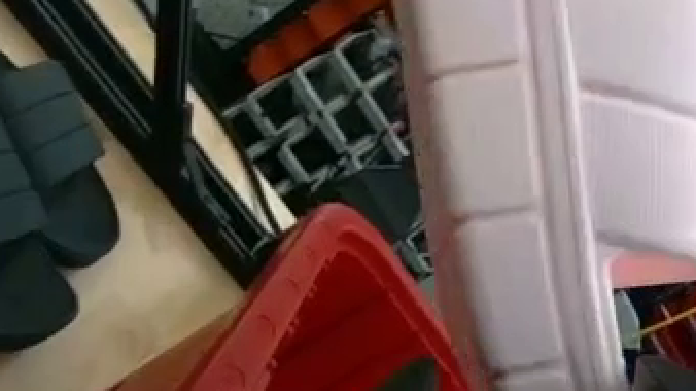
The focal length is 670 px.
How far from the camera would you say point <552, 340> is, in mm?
Somewhere near 99 mm.

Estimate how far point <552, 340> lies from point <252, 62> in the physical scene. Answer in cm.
approx 274.5 cm

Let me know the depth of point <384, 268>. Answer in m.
It's about 0.372 m away.

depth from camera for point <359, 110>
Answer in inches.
Looks like 91.6 in.

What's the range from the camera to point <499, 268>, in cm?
Estimated at 9.9 cm.

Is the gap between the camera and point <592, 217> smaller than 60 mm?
No

